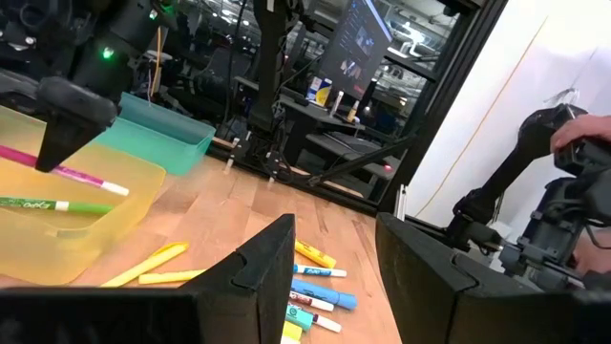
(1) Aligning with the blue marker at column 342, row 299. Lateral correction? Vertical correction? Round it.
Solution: 3 cm to the right, then 24 cm down.
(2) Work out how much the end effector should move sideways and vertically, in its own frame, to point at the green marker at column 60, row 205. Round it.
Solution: 30 cm to the left, then 10 cm down.
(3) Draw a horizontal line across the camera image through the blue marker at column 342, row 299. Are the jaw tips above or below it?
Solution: Above.
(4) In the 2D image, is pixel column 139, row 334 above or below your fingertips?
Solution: Below.
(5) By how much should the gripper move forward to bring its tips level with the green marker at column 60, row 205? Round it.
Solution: Approx. 22 cm.
